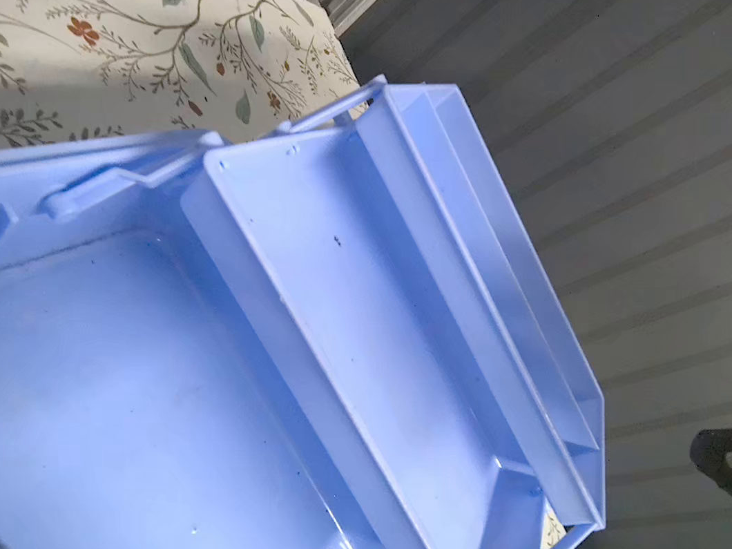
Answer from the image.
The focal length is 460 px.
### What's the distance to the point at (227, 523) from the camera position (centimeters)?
Roughly 20.9 cm from the viewpoint.

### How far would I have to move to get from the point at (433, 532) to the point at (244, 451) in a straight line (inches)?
I'd say 4.0 in.

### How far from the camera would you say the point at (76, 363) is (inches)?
About 7.4 in from the camera.

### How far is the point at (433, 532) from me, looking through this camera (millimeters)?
The camera is 207 mm from the point at (433, 532).

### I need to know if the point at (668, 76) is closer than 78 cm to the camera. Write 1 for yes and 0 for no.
1

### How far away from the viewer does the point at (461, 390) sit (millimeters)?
Roughly 270 mm from the viewpoint.

